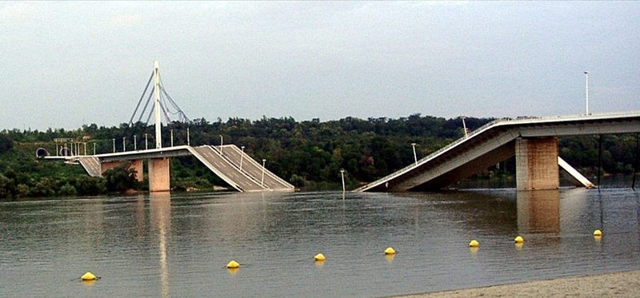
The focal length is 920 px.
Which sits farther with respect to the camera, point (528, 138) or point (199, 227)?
point (528, 138)

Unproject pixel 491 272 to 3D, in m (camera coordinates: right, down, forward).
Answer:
(4.70, 3.40, 25.23)

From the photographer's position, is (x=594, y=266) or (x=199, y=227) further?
(x=199, y=227)

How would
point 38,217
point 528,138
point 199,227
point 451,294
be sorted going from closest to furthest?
1. point 451,294
2. point 199,227
3. point 38,217
4. point 528,138

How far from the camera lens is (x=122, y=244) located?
38219mm

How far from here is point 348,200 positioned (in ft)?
240

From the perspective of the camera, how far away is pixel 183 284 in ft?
82.7

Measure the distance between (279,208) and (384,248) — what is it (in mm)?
29866

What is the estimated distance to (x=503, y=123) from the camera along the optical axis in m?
71.0

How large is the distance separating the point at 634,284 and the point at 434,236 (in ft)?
55.2

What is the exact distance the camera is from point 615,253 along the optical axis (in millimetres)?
28578

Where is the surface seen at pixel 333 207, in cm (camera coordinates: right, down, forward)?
(89, 395, 6225)

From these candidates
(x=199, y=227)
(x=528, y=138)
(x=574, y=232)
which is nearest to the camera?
(x=574, y=232)

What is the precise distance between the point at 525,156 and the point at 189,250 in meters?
44.1

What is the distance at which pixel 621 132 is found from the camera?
219ft

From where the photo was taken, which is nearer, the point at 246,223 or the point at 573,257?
the point at 573,257

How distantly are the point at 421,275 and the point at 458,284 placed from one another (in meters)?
2.31

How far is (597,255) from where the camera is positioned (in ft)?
93.1

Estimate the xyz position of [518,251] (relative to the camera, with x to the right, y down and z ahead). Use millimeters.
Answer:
(6522, 3360, 30203)

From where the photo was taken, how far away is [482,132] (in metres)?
71.8

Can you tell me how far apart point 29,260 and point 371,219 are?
2029cm

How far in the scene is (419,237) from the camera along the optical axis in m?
36.8

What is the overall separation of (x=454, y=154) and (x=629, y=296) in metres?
57.9
